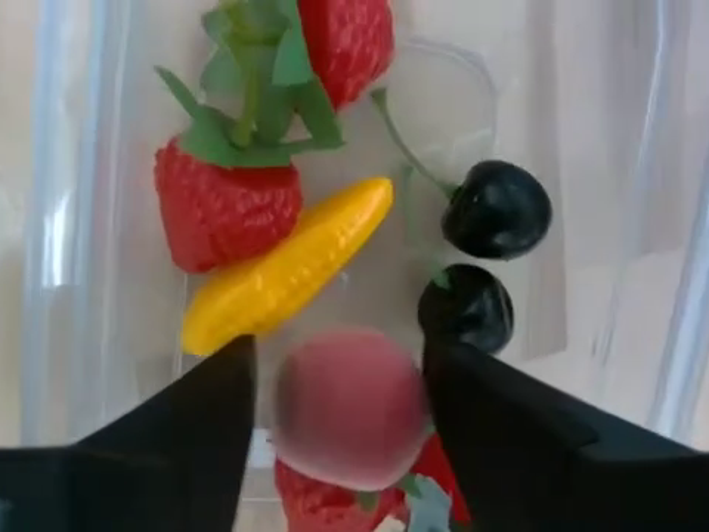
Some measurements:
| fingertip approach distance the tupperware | 5.0 cm |
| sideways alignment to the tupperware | right by 7.6 cm |
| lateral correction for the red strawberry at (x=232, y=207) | left |
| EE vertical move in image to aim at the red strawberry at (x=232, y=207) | up |
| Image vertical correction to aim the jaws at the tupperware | up |
